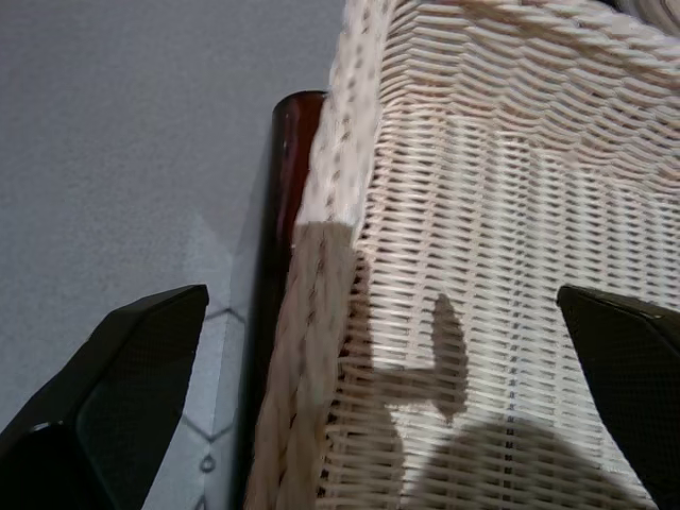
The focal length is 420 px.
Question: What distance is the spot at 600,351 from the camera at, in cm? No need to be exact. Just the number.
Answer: 9

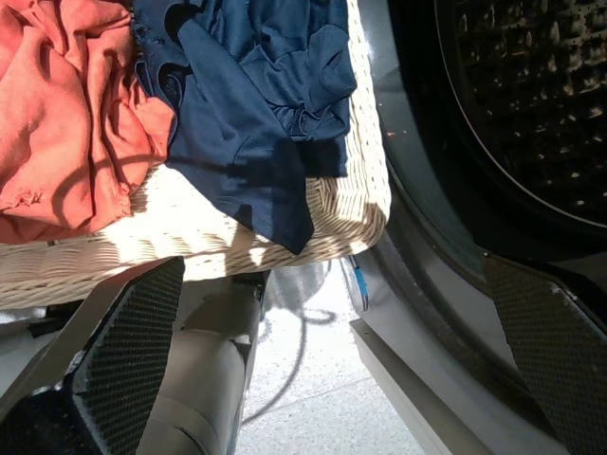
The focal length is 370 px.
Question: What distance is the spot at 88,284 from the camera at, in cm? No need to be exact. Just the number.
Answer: 25

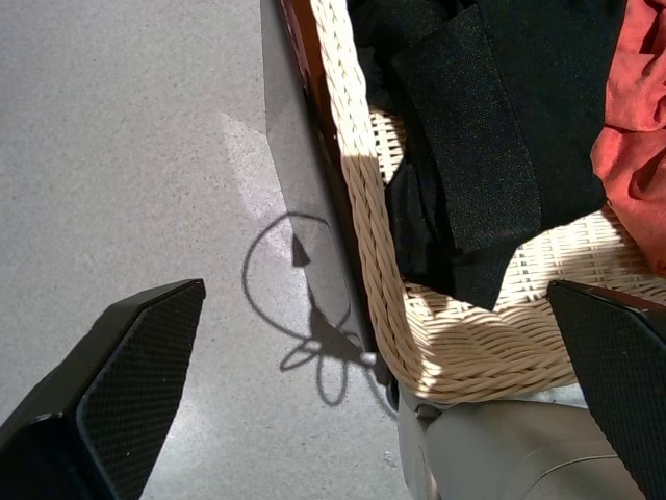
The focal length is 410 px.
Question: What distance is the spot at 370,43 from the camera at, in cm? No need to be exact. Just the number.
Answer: 26

